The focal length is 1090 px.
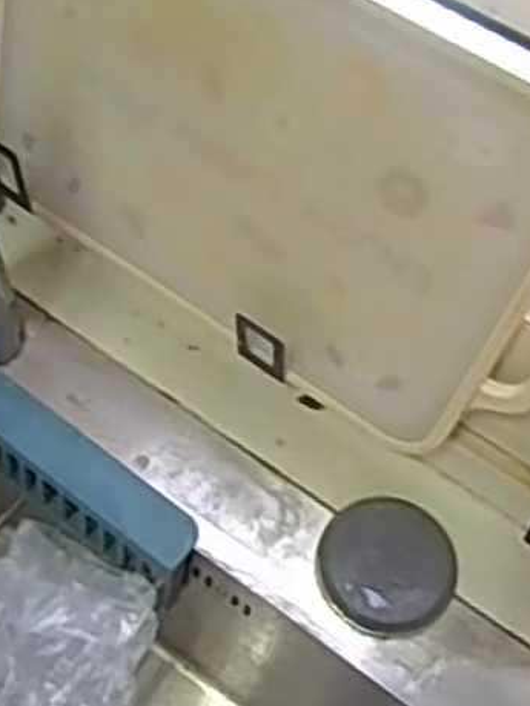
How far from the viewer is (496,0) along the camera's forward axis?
685 mm

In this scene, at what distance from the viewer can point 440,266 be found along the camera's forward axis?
598mm

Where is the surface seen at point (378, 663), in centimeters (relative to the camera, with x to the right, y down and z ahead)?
(6.8, 19.0, 68.1)

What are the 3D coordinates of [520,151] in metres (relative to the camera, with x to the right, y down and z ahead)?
(0.122, -0.097, 0.533)

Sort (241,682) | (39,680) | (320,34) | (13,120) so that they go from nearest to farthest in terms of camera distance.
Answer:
1. (320,34)
2. (39,680)
3. (13,120)
4. (241,682)

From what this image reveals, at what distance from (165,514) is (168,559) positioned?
0.030 m

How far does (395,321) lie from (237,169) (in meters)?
0.128

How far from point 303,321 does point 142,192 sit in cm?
13.3

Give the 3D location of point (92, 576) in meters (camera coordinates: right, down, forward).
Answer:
(-0.112, 0.144, 0.700)

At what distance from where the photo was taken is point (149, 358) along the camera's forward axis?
765mm

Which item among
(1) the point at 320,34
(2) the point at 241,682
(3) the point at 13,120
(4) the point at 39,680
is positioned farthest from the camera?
(2) the point at 241,682

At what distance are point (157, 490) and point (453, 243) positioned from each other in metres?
0.265

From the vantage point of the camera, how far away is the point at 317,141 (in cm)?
59.3

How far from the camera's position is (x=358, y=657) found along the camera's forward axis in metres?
0.681

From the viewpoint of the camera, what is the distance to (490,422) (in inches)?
27.54

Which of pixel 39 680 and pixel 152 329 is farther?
pixel 152 329

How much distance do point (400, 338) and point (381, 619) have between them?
0.583 ft

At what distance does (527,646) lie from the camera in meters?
0.698

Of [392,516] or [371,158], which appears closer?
[371,158]

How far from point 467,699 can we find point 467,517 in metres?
0.114

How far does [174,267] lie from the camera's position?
2.354ft

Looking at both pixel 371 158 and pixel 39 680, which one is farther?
pixel 39 680

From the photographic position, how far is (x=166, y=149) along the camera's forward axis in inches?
25.81
